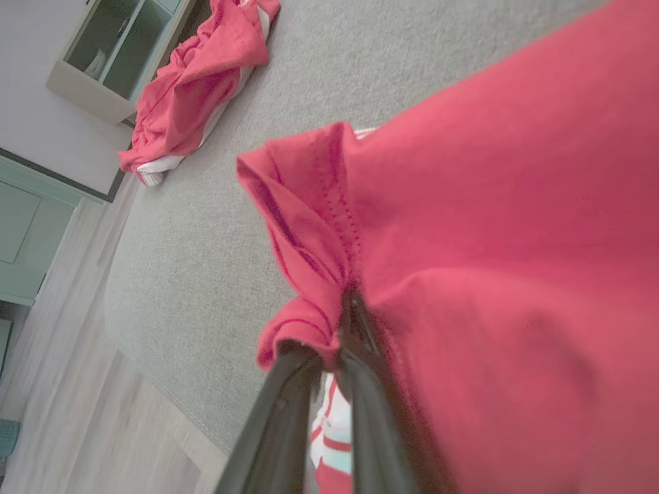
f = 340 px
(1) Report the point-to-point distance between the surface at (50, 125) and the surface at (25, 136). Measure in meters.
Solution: 0.13 meters
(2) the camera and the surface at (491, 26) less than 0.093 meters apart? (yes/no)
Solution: no
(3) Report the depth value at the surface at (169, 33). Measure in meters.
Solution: 1.80 meters
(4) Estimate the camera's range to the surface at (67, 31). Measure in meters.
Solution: 1.78 meters
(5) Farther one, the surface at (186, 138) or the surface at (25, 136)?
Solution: the surface at (25, 136)
